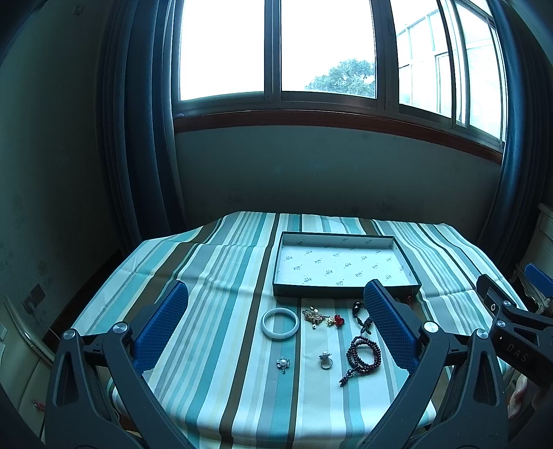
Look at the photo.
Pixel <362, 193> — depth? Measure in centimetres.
Maybe 95.6 centimetres.
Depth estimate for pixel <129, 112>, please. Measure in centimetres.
Maybe 62.9 centimetres.
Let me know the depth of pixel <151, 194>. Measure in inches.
The depth is 31.6 inches.
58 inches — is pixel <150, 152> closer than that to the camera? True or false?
True
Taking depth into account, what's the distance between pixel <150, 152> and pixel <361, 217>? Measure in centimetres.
My estimate is 102.2 centimetres.
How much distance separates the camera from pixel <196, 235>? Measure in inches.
27.3 inches from the camera.
